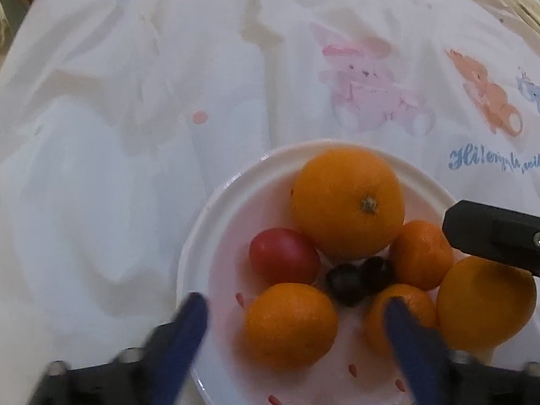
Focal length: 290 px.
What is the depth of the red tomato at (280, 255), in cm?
15.1
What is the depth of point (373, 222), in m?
0.135
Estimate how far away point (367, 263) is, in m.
0.163
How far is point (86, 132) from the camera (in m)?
0.157
